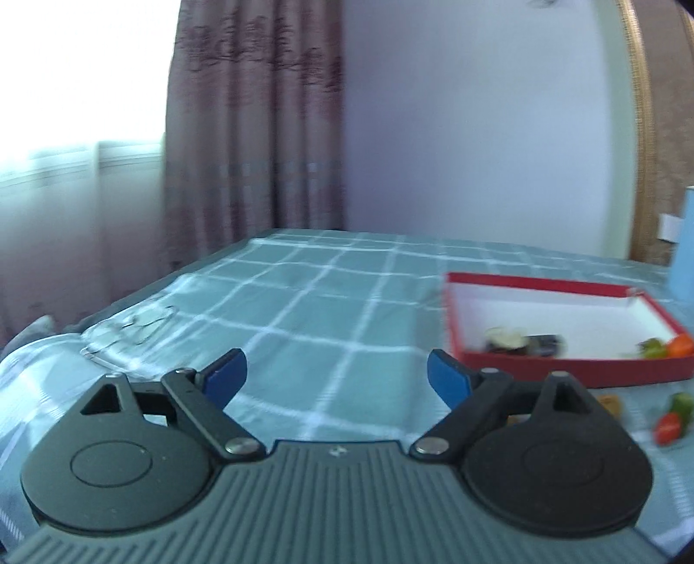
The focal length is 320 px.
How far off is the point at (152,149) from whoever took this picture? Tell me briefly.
The range from the camera to the point at (152,149) is 78.7 cm.
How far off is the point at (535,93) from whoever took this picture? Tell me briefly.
The range from the camera to the point at (535,93) is 90.0 cm.
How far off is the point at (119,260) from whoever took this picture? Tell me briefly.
The range from the camera to the point at (119,260) is 76.4 cm.
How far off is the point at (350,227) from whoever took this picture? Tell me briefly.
The range from the camera to the point at (350,227) is 147.5 cm.
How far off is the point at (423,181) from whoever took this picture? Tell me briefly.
The range from the camera to the point at (423,181) is 124.0 cm.
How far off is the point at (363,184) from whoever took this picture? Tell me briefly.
The range from the camera to the point at (363,184) is 138.0 cm.
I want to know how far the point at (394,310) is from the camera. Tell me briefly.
The point at (394,310) has a depth from the camera of 37.0 cm.
